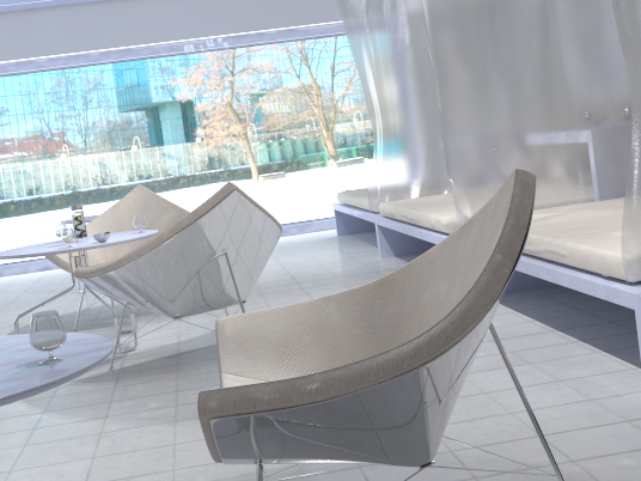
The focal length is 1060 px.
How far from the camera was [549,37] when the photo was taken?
209 inches

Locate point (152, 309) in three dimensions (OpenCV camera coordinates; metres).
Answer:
(-0.71, 0.29, 4.52)

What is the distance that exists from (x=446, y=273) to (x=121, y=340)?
332 centimetres

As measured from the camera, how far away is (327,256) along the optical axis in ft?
26.5

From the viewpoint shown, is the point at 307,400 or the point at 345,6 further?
the point at 345,6

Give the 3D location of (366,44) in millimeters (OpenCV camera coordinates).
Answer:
(323, -1372, 7390)

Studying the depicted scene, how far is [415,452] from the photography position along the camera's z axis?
2054 mm

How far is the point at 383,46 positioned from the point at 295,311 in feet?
16.6

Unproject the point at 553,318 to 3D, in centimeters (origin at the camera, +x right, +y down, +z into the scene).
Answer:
(98, 33, 451)

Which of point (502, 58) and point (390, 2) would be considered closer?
point (502, 58)

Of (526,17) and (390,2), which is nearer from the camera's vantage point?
(526,17)

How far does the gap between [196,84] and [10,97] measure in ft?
6.68

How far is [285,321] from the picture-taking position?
264cm

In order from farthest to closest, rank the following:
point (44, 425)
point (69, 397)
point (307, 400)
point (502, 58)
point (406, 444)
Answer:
point (502, 58)
point (69, 397)
point (44, 425)
point (406, 444)
point (307, 400)

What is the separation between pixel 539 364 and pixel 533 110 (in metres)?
1.94

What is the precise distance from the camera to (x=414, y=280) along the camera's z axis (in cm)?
255

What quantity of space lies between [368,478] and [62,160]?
9.52 m

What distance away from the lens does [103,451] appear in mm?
3351

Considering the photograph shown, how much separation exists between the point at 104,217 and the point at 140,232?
3.99 ft

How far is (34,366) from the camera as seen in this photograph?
6.37 feet

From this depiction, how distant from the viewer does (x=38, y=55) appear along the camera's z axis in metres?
9.84

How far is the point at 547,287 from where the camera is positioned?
209 inches

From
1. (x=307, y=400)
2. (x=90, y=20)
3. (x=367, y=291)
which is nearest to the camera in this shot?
(x=307, y=400)
